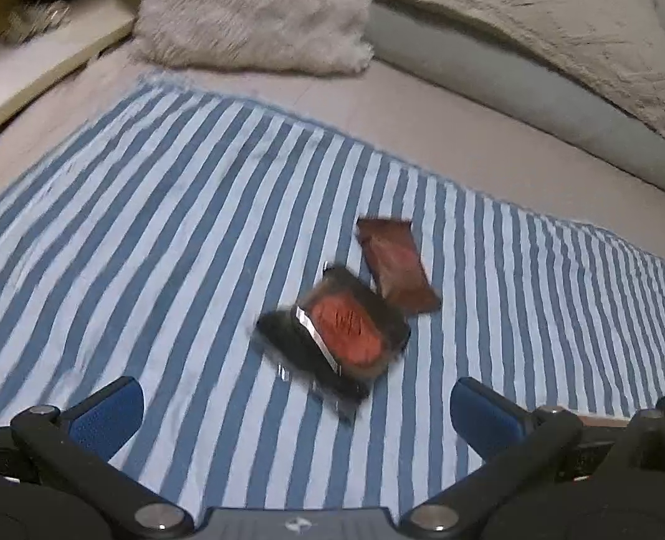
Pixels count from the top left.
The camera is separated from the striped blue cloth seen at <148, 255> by 285 millimetres.
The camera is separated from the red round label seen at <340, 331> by 282 millimetres.
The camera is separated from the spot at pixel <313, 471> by 233 millimetres.
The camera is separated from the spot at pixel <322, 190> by 402 millimetres.
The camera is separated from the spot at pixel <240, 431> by 233 millimetres.
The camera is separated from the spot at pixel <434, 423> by 286 millimetres.
